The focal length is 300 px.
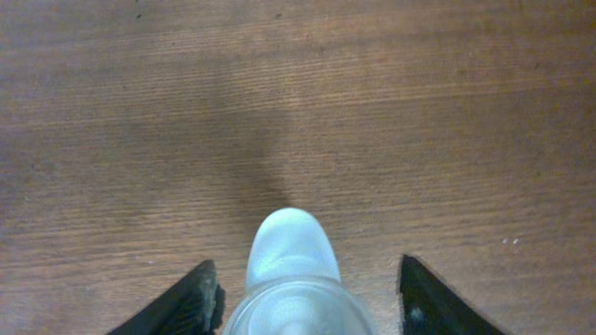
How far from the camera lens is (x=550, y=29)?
0.756 ft

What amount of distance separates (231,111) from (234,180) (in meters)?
0.049

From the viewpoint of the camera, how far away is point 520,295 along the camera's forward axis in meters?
0.189

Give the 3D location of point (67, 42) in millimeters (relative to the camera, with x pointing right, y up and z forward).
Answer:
(-167, 91, 219)

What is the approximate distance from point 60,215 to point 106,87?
3.58 inches

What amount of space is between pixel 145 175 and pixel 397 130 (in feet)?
0.568

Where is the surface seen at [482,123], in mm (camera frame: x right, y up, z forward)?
(133, 31, 213)

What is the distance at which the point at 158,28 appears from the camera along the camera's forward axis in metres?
0.222

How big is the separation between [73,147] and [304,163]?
156mm

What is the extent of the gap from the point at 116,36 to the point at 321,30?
0.496ft

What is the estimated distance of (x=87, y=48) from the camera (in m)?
0.218

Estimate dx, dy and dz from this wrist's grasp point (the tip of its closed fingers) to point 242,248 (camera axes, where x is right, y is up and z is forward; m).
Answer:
(-0.033, -0.017, 0.097)

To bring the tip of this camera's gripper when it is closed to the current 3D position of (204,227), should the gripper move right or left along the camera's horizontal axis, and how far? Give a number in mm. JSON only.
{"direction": "left", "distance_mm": 58}

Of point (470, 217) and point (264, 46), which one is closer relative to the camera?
point (470, 217)

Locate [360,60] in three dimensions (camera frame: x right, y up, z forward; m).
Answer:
(0.048, 0.077, 0.221)

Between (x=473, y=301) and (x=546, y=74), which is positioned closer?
(x=473, y=301)

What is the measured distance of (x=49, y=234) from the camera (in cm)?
19.1

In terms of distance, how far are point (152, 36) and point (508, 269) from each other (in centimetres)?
29.3

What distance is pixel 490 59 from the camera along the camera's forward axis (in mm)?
224

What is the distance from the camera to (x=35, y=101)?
0.209 metres

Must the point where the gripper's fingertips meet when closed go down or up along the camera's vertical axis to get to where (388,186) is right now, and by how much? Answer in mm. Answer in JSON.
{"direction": "up", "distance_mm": 21}

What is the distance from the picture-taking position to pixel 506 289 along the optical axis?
19.0 centimetres

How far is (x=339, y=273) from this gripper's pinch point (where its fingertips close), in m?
0.104

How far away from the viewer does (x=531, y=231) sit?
19.8 cm
